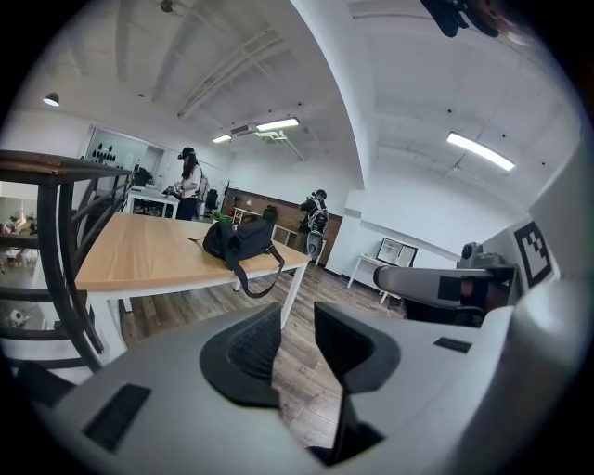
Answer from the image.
<question>What's the depth to the bag at (237, 244)?</question>
<answer>0.56 metres.</answer>
<question>I'm wondering how far the point at (371, 263) is from the bag at (237, 244).</question>
<answer>3.04 metres.</answer>
<question>If I drew a straight line from the point at (253, 152) to the point at (178, 170), how long would it be?</question>
<answer>3.06 metres.</answer>
<question>The point at (393, 280) is how far from the camera?</question>
<answer>0.11 metres.</answer>
<question>depth from camera for the point at (178, 170)</question>
<answer>4.16 metres.</answer>
